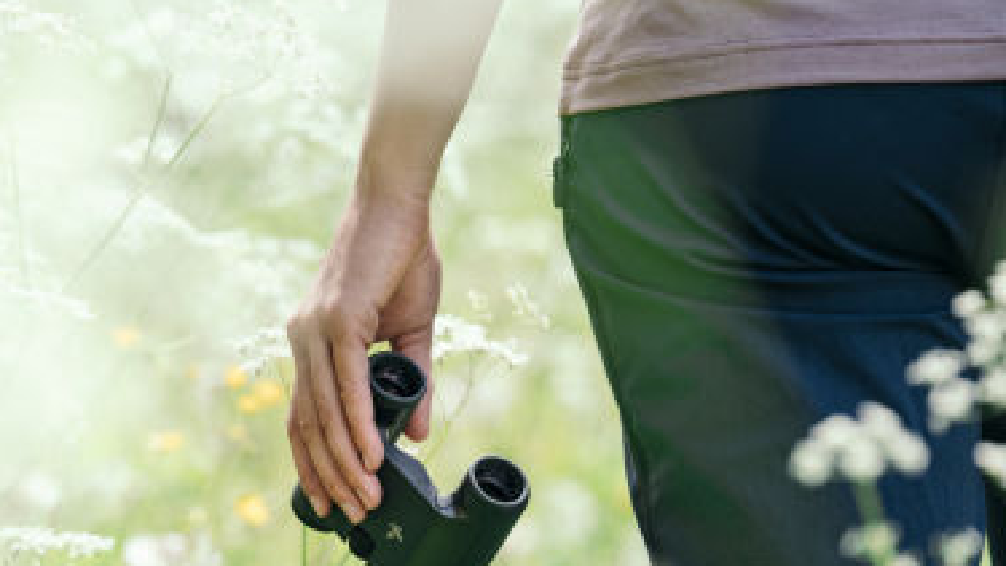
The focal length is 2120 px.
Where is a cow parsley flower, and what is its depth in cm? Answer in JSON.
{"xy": [857, 449], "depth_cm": 71.9}
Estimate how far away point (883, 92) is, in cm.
76.2
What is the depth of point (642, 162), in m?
0.81
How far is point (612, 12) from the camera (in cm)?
81.4
